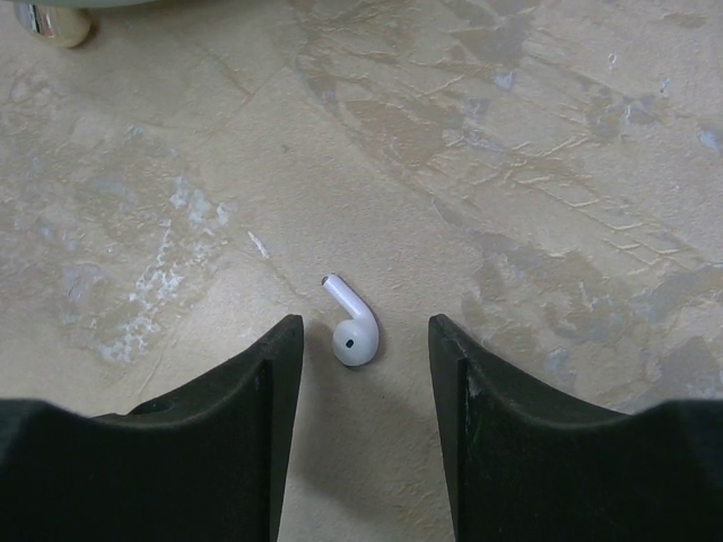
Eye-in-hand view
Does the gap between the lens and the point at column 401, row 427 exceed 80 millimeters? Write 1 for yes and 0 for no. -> 1
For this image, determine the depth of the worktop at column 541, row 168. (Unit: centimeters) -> 16.1 centimeters.
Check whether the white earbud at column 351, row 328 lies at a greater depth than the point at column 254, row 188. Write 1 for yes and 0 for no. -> 0
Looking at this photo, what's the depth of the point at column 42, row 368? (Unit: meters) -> 0.165 meters.
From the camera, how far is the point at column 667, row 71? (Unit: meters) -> 0.164 meters.
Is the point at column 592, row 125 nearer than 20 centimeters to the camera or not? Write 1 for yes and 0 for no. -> 1
